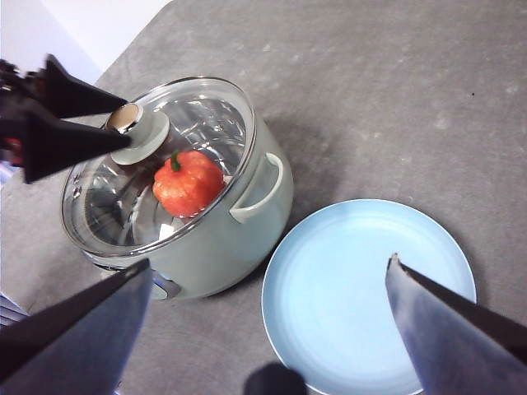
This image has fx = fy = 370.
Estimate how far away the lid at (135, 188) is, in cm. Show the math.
True span ≈ 23.0 cm
Endpoints: (80, 247), (234, 85)
Span in pixels = √((234 - 80)² + (247 - 85)²) = 224 px
Distance from the camera = focal length · true span / span in pixels = 370 · 23.0 / 224 = 38.0 cm
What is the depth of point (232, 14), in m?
0.787
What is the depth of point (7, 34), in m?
1.098
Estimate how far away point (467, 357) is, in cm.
8.8
